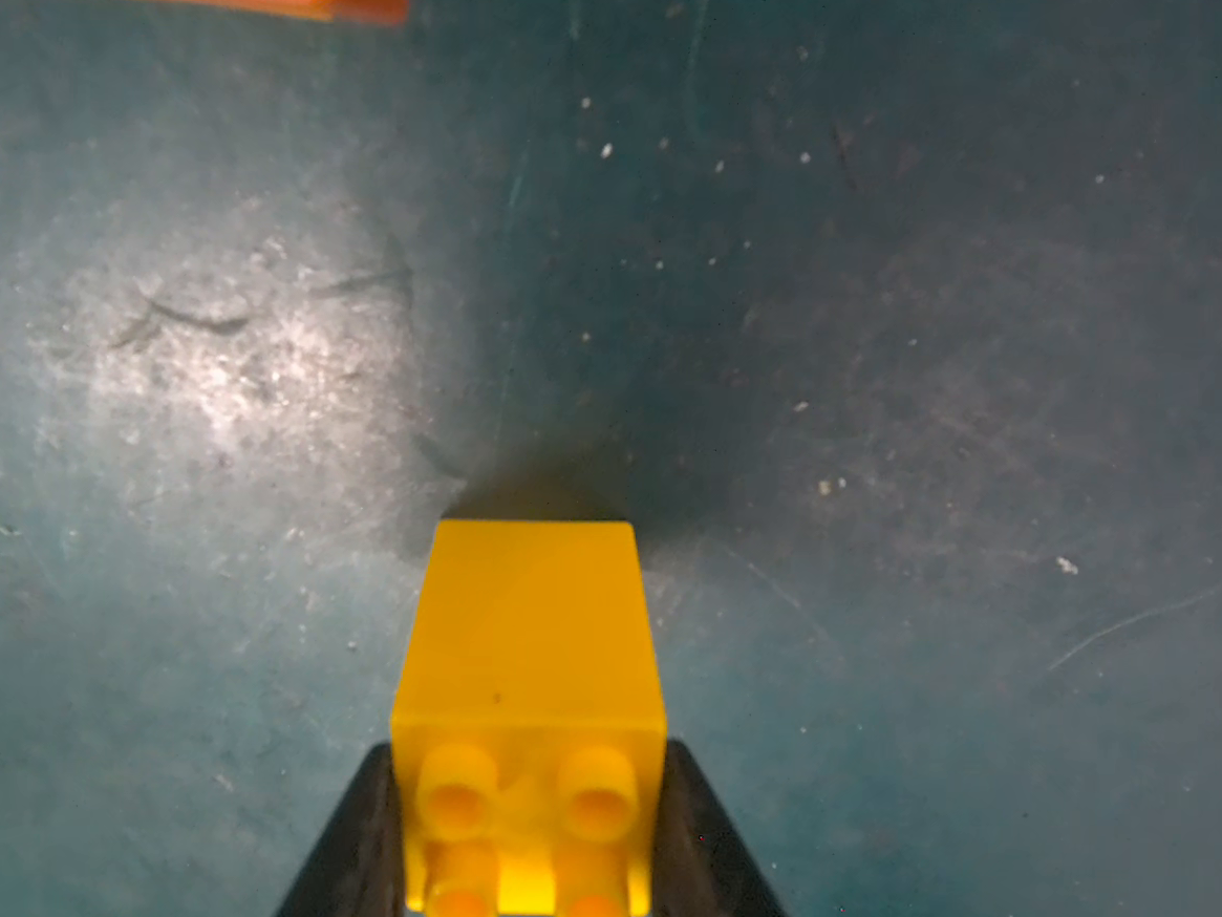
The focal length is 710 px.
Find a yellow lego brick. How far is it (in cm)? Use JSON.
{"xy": [531, 719], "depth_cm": 8.1}
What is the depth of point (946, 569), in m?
0.119
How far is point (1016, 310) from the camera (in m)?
0.102
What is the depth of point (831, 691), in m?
0.129
